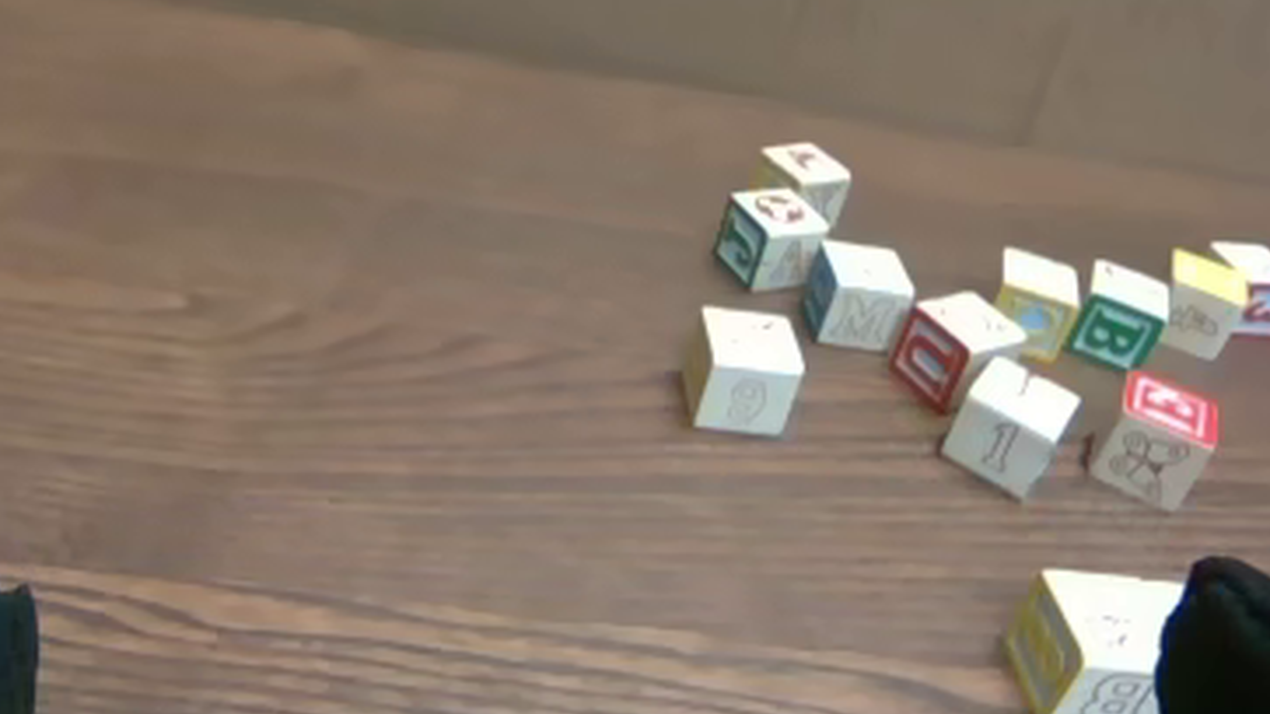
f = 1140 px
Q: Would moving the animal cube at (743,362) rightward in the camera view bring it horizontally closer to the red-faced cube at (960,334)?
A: Yes.
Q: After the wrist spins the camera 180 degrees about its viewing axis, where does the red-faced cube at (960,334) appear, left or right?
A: Left.
